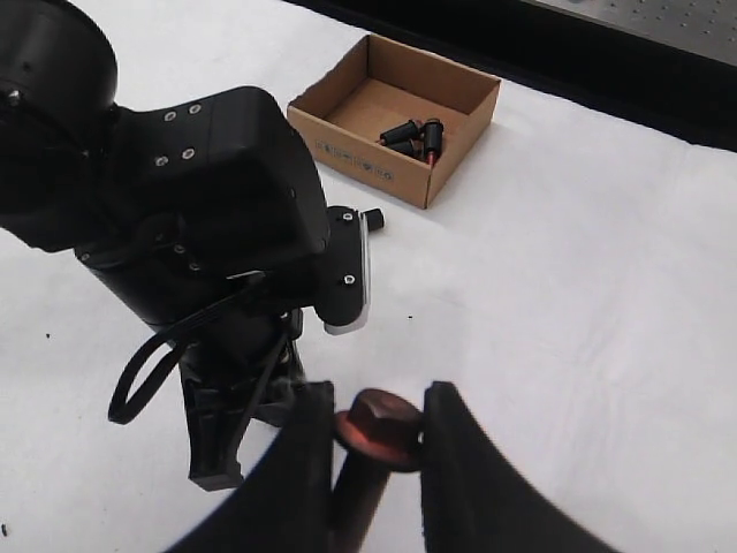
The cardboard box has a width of 0.16 m.
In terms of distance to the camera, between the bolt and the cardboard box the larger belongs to the cardboard box.
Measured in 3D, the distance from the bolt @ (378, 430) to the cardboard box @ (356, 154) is 0.43 m.
